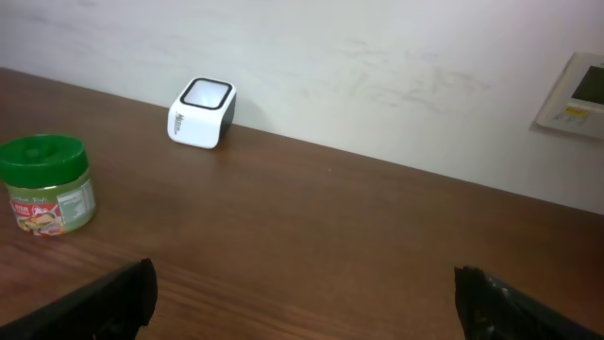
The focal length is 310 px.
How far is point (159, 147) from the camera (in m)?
0.505
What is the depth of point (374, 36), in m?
0.535
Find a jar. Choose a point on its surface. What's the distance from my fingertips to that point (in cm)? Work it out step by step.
Where the fingertips would meet: pixel (298, 281), depth ≈ 9.5 cm
Jar: pixel (44, 174), depth ≈ 27.3 cm
Forward = object depth - fingertip depth = 27.3 - 9.5 = 17.8 cm
Right of the fingertips ≈ -22.9 cm
Down from the fingertips ≈ -3.0 cm
Total distance = √(forward² + right² + down²) = √(17.8² + (-22.9)² + (-3.0)²) = 29.2 cm
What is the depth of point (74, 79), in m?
0.673
